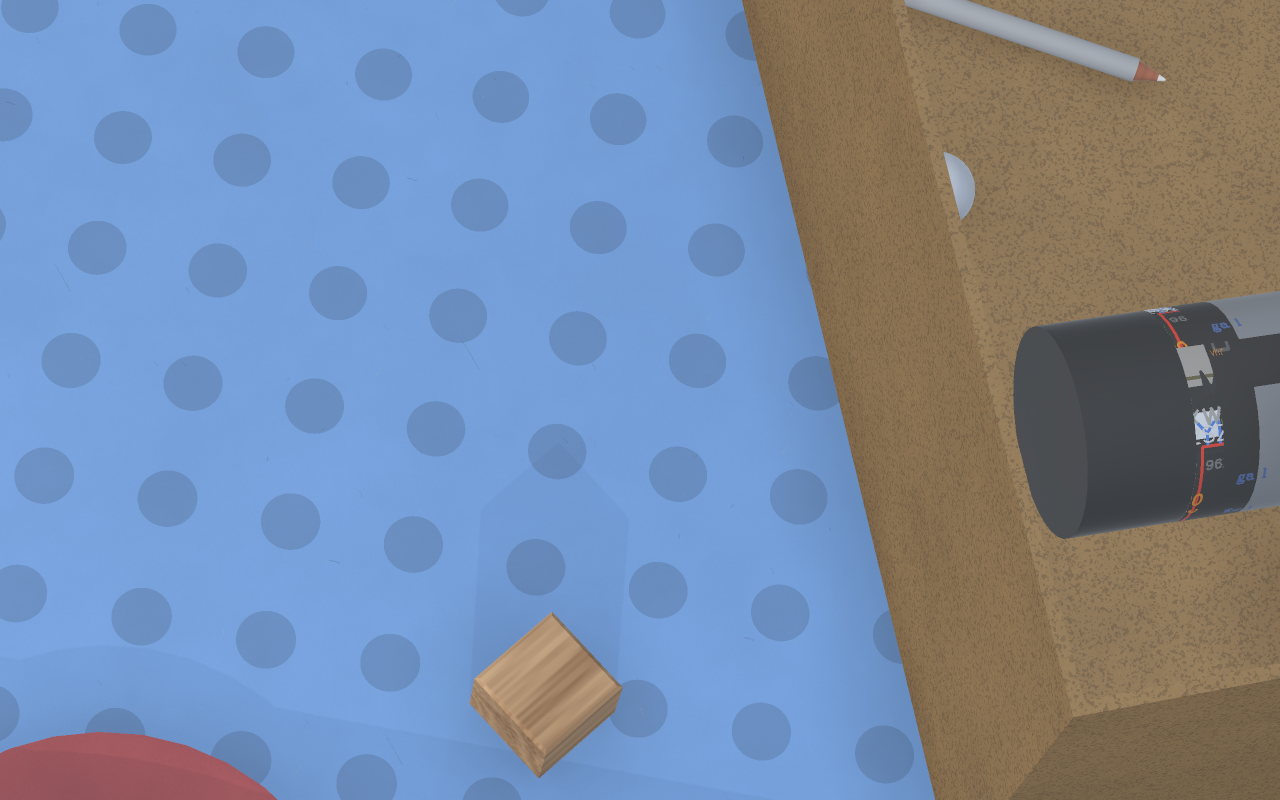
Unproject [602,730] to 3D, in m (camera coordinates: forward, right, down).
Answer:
(1.382, -0.014, 0.120)

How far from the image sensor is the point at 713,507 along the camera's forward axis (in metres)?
1.415

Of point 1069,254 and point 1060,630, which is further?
point 1069,254

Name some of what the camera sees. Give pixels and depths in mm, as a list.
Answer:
- cube (545,694): 1346 mm

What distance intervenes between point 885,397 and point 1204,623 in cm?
16.1

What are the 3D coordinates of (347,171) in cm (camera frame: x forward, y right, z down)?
(144.6, -11.1, -8.7)

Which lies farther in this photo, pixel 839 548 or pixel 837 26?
pixel 839 548

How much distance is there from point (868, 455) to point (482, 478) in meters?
0.143

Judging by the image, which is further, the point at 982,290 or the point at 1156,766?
the point at 982,290

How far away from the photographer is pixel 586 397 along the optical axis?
4.674ft

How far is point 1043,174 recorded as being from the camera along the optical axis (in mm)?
1469

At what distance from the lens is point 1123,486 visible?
4.308ft

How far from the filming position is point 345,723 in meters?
1.374

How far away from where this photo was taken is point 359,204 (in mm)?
1442

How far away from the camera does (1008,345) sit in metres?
1.444

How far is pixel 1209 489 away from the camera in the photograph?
1325mm

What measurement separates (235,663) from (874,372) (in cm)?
25.4

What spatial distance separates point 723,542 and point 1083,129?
22.3 centimetres
